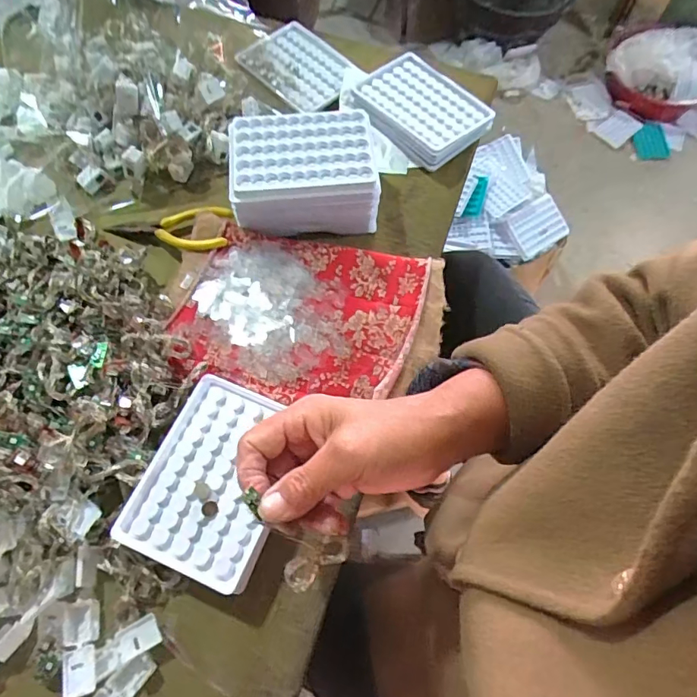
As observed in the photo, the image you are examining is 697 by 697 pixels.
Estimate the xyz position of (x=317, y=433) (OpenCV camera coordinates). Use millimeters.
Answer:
(-18, 49, 281)

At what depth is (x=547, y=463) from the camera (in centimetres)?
24.1

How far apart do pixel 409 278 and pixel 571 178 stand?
3.843 ft

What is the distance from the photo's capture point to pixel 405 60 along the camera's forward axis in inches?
20.72

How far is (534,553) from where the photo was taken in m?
0.230

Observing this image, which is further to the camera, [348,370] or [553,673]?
[348,370]

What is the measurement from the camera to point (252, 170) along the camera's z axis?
0.413 m

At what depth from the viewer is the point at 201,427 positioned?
36.1 centimetres

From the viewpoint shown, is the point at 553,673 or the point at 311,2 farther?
the point at 311,2

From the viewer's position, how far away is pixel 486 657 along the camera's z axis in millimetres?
211

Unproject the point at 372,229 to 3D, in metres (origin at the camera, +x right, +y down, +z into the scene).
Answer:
(0.023, -0.114, 0.463)

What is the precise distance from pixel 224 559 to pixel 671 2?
1813 mm

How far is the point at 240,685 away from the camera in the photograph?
32.1 centimetres

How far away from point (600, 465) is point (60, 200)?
505 millimetres

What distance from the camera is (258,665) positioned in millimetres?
326

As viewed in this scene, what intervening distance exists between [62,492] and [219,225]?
0.819 ft

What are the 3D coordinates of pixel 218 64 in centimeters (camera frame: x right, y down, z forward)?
(-13.6, -29.7, 50.4)

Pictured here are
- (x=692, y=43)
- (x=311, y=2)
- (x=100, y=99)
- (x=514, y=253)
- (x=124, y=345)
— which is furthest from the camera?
(x=692, y=43)

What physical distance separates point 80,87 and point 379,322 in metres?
0.390

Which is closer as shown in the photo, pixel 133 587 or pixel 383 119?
pixel 133 587

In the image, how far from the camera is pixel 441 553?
0.397 m

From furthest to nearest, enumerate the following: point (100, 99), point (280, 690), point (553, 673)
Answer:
point (100, 99) > point (280, 690) > point (553, 673)

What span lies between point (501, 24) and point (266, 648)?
1738 mm
